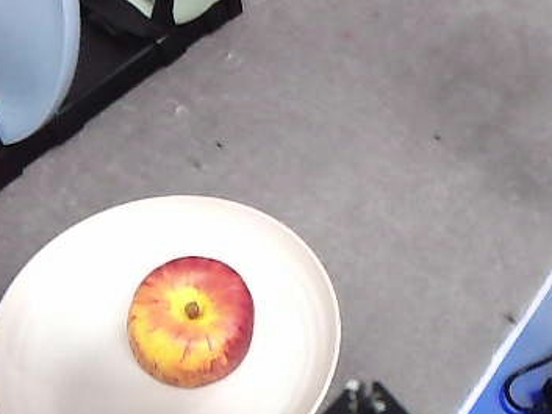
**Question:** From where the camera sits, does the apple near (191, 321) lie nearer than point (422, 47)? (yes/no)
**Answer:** Yes

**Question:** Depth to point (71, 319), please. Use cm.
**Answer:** Approx. 45.7 cm

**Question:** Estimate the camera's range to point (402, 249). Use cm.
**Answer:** Approx. 47.9 cm

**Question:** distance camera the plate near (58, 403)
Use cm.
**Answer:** Approx. 42.5 cm

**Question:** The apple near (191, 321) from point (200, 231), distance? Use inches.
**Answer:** Approx. 3.6 in

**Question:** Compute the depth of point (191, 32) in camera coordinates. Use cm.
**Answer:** Approx. 59.9 cm

